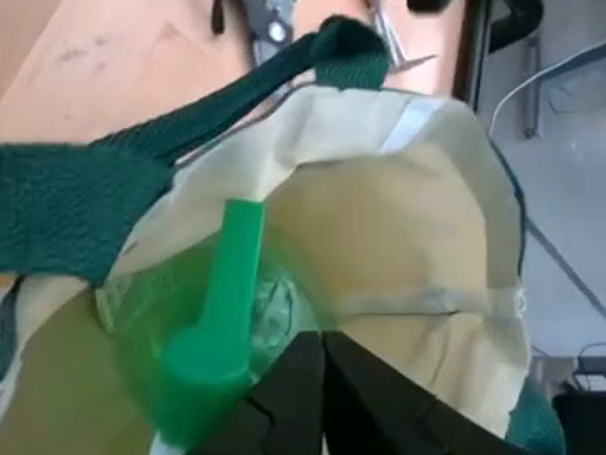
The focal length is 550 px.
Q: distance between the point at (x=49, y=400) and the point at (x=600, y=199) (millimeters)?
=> Roughly 3613 mm.
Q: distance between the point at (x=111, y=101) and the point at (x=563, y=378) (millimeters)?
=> Roughly 2316 mm.
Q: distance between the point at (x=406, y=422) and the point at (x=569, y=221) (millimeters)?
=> Roughly 3160 mm.
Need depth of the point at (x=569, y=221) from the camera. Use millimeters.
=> Roughly 2919 mm.
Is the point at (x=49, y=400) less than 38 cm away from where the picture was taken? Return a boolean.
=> True
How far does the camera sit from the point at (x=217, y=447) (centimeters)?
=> Roughly 6.0 cm.
